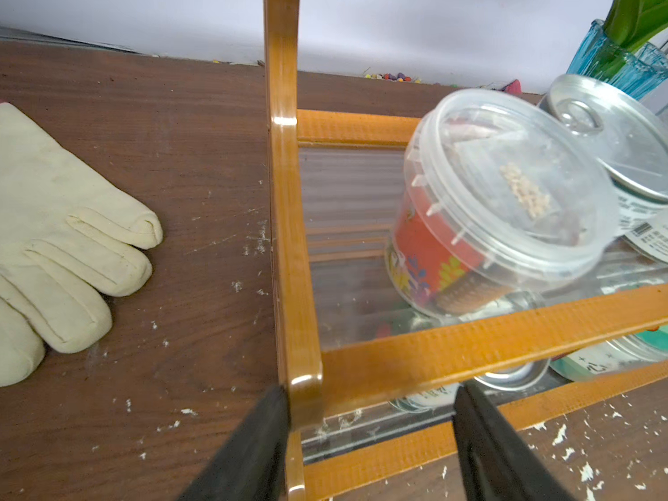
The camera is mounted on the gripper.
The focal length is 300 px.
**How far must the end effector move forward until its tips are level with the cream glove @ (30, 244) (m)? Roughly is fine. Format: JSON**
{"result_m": 0.14}

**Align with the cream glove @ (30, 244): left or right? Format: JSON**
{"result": "left"}

